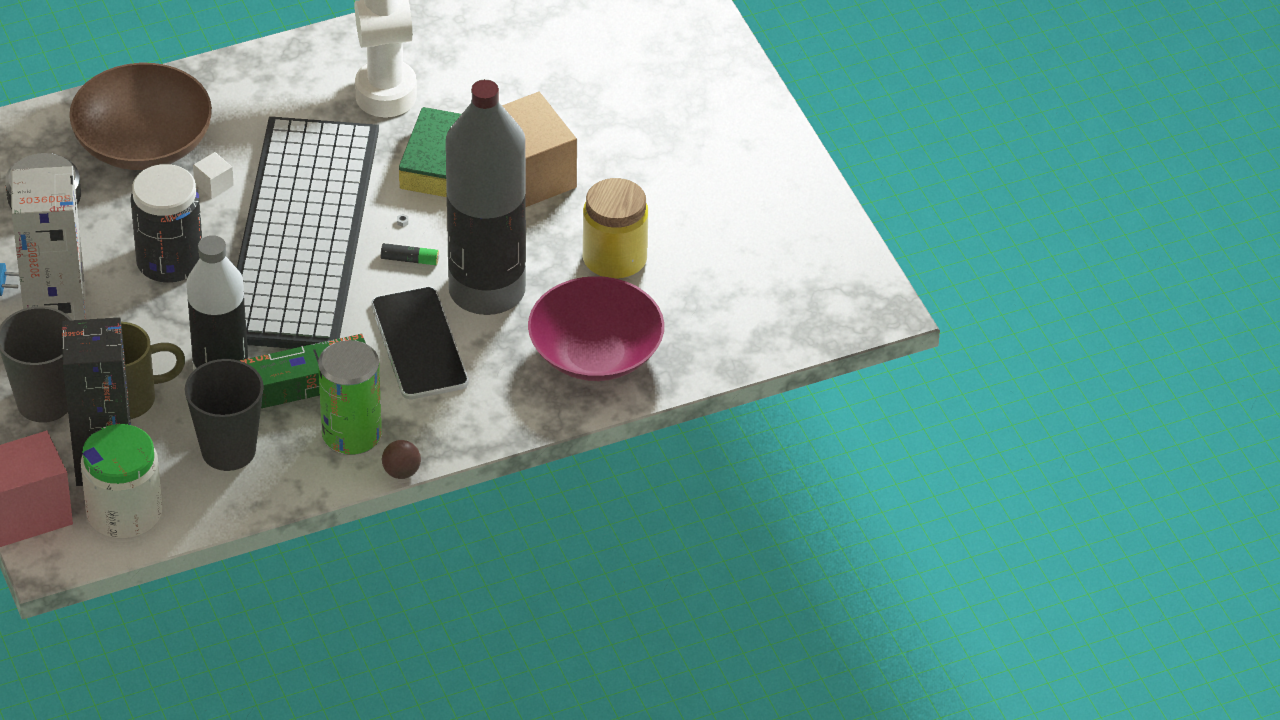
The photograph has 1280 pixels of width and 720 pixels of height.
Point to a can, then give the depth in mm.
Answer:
(350,397), 4934 mm

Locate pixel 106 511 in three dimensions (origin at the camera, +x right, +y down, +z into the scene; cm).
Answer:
(-57.2, 16.2, 488.4)

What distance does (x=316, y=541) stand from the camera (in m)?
6.057

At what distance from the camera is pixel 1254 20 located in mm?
6783

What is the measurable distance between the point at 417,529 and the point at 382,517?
0.169 feet

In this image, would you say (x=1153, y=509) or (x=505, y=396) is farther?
(x=1153, y=509)

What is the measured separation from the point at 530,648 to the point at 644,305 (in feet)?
3.074

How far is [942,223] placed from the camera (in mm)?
6482

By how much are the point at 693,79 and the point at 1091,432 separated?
1055 mm

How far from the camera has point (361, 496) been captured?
16.296 feet

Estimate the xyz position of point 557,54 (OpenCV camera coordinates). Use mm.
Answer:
(-99, -365, 5451)

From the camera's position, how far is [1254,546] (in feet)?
19.944

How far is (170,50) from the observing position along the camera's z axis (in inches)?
263.73

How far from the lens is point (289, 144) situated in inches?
209.21

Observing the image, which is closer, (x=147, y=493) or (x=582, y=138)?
(x=147, y=493)

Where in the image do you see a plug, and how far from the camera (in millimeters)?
(3, 278), 5164 millimeters

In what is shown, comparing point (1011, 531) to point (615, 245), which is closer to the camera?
point (615, 245)

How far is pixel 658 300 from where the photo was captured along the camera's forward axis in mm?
5176

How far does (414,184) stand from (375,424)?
39.9cm
